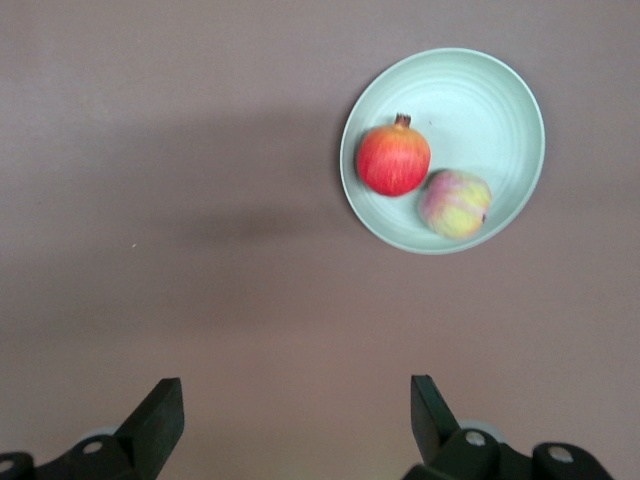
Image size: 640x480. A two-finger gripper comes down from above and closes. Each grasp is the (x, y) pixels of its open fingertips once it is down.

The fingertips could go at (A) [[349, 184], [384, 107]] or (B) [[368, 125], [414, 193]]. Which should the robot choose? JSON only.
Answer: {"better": "B", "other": "slips"}

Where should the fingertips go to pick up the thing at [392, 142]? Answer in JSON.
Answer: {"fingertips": [[361, 187], [425, 129]]}

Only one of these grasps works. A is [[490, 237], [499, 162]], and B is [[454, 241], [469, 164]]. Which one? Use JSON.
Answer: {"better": "B", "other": "slips"}

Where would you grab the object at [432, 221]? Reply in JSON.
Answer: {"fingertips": [[424, 230], [483, 170]]}

